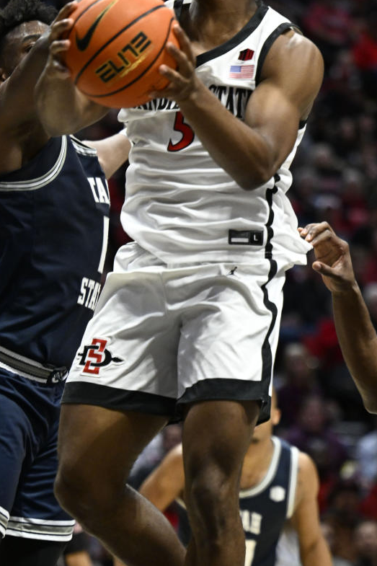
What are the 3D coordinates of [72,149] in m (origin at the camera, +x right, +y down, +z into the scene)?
(-0.39, -0.45, 9.18)

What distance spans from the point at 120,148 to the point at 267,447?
148 inches

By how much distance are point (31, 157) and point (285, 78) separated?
128cm

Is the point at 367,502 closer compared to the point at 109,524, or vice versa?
the point at 109,524

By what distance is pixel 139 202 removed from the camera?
833 centimetres

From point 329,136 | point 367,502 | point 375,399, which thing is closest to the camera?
point 375,399

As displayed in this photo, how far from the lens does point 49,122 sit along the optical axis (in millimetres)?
7799

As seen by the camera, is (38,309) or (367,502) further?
(367,502)

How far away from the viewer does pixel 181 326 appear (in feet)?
26.7

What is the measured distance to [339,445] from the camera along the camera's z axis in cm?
2501

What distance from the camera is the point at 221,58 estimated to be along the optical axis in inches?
318

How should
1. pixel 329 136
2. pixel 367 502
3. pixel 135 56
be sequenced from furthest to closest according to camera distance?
1. pixel 329 136
2. pixel 367 502
3. pixel 135 56

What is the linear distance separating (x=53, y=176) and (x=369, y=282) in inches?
839

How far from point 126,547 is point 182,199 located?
3.50 ft

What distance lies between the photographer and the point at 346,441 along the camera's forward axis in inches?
1073

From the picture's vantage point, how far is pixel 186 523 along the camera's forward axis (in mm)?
13027

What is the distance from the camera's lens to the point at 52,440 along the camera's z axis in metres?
8.99

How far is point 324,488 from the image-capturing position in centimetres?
2357

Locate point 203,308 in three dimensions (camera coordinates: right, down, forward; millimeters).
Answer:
(44, 75, 7952)

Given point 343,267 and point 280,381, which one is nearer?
point 343,267

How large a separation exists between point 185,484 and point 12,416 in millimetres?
908

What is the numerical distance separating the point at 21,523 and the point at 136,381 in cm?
93

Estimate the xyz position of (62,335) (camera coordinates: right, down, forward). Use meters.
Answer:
(-0.41, 0.17, 8.93)
